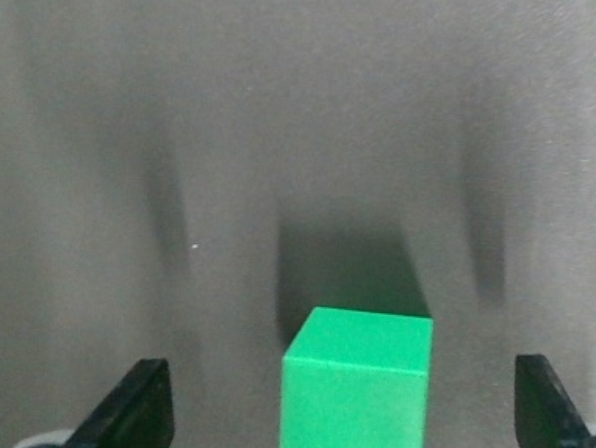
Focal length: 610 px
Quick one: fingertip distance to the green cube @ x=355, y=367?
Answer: 2.7 cm
